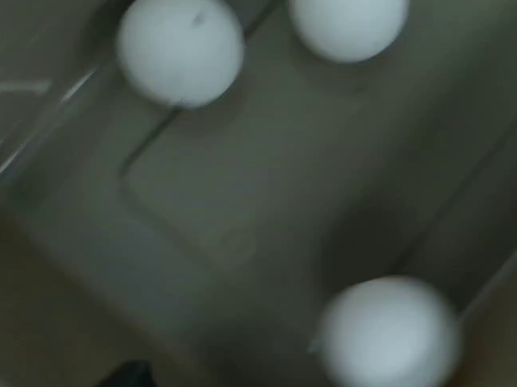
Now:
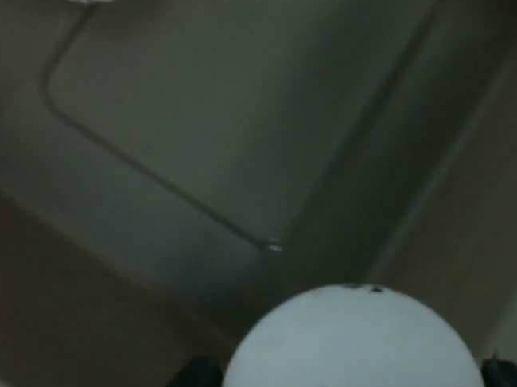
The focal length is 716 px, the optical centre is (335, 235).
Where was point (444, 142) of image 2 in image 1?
[486, 270]
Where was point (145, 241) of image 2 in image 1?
[197, 334]
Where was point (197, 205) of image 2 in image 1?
[251, 305]
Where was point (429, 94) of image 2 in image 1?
[476, 224]
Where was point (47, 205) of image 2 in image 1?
[109, 290]
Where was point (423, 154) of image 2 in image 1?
[466, 279]
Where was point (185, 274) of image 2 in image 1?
[232, 370]
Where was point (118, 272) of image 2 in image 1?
[169, 361]
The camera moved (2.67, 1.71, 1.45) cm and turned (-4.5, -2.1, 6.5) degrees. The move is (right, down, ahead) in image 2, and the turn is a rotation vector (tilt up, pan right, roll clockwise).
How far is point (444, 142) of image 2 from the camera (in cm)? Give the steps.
Same point in image 1: (486, 270)
Lens distortion: small
With the camera's turn undone = (486, 270) rotated by (4.5, 2.1, -6.5) degrees = (513, 195)
Shift in x = 513 - 444 = 69 px
Pixels from centre = 513 - 335 = 178 px
Depth = (focal length × move right - pixels from centre × move ahead) / shift = (716 × 2.67 - 178 × 1.45) / 69 = (1911.72 - 258.1) / 69 = 1653.62 / 69 = 24.0 cm
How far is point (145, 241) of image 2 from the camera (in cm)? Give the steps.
Same point in image 1: (197, 334)
Lens distortion: small
With the camera's turn undone = (197, 334) rotated by (4.5, 2.1, -6.5) degrees = (234, 290)
Shift in x = 234 - 145 = 89 px
Pixels from centre = 234 - 335 = -101 px
Depth = (focal length × move right - pixels from centre × move ahead) / shift = (716 × 2.67 - (-101) × 1.45) / 89 = (1911.72 - (-146.45)) / 89 = 2058.17 / 89 = 23.1 cm
